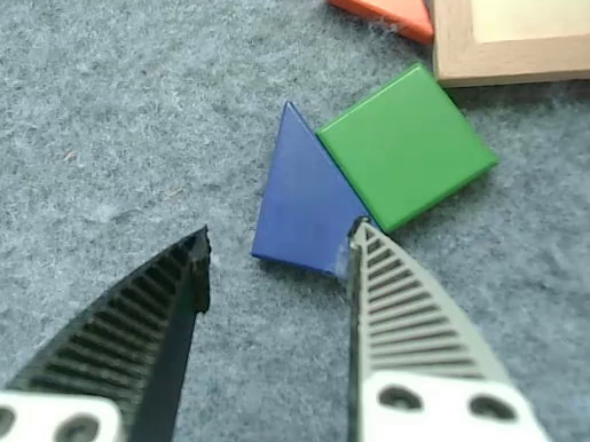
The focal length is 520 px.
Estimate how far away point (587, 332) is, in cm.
13.2
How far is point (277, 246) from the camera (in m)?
0.145
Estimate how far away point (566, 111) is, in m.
0.142
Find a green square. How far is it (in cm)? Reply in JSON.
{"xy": [404, 148], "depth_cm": 14.1}
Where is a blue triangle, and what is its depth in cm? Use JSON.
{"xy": [311, 207], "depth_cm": 14.4}
